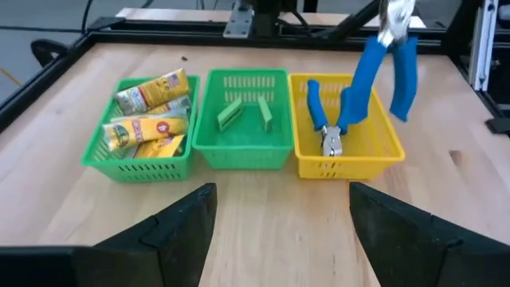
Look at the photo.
Distance, please: fingertips to the green bin at pixel (x=240, y=147).

17.1 centimeters

is the yellow bin at pixel (x=370, y=143) left of the jaws
(Y/N)

N

